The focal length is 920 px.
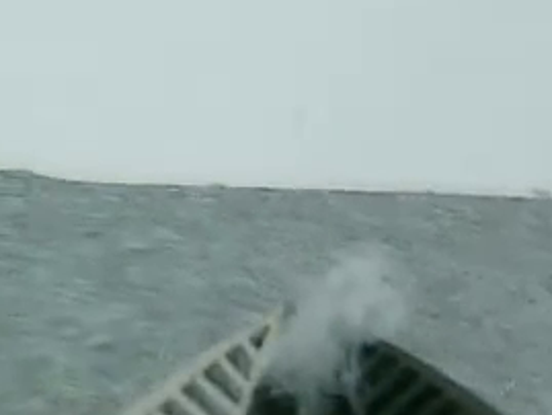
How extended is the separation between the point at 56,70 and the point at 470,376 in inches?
10.35

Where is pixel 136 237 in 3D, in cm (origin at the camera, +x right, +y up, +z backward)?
(-6.2, -1.3, -42.6)

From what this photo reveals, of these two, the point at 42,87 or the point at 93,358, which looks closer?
the point at 93,358

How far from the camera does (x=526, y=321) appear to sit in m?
0.38

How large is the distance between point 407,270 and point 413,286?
0.45 inches

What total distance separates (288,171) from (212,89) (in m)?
0.06

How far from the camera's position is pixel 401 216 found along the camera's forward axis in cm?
44.4

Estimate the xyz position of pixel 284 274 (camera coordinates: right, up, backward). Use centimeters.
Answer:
(0.4, -2.9, -40.6)

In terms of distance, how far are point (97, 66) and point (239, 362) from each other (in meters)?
0.38

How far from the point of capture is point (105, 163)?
19.74 inches

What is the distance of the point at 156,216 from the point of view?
1.440ft

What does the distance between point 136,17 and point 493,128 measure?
195 mm

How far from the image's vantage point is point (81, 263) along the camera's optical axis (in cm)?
40.9

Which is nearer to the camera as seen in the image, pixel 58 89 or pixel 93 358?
pixel 93 358

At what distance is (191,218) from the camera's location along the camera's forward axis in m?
0.44

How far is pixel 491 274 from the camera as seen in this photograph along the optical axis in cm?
40.8

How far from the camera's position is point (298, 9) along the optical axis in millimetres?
463

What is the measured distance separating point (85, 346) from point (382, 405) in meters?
0.27

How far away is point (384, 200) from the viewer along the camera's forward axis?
455 millimetres

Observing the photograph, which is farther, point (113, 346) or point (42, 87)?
point (42, 87)

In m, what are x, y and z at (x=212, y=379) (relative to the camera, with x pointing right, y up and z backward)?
(-0.008, -0.021, -0.118)
